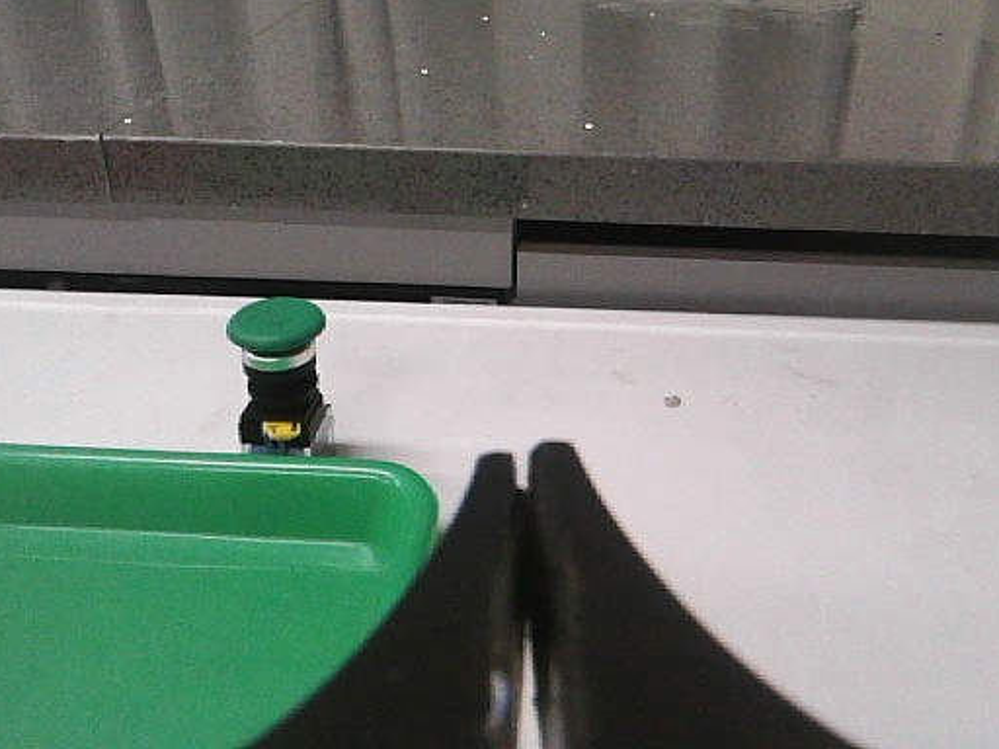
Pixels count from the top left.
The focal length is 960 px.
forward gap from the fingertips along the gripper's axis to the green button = 9.8 inches.
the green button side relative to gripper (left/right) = Left.
